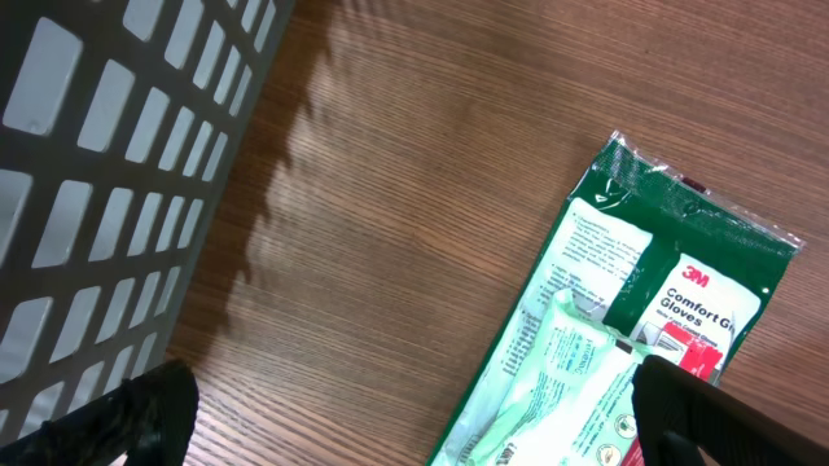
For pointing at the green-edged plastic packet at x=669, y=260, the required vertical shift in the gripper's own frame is down.
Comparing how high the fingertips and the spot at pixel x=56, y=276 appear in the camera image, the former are lower.
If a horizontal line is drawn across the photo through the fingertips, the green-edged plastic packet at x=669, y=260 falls above it.
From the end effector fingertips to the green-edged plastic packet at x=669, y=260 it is 8.7 inches.
